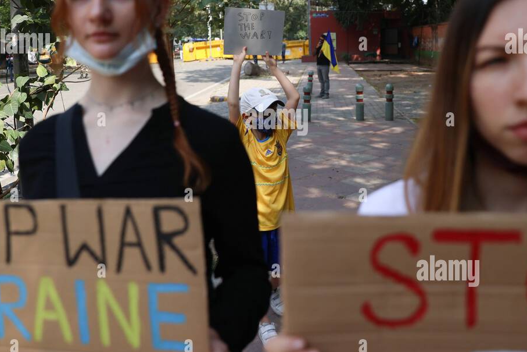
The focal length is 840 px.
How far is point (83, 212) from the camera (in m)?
1.285
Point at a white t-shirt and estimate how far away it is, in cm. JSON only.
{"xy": [399, 208], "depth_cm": 130.2}
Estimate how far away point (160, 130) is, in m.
1.408
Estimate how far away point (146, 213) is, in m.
1.268
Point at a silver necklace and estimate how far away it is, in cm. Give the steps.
Position in the image: (120, 105)
Edge pixels: (90, 102), (155, 93)
Size in the image = √((155 − 90)² + (102 − 93)²) = 66 px
Real size ≈ 11.1 cm
Distance = focal length × real size / size in the image = 840 × 11.1 / 66 = 141.3 cm
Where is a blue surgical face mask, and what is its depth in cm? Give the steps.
Position in the image: (117, 60)
Edge pixels: (65, 55), (155, 48)
Size in the image = √((155 − 65)² + (55 − 48)²) = 90 px
Real size ≈ 15.0 cm
Distance = focal length × real size / size in the image = 840 × 15.0 / 90 = 140.0 cm
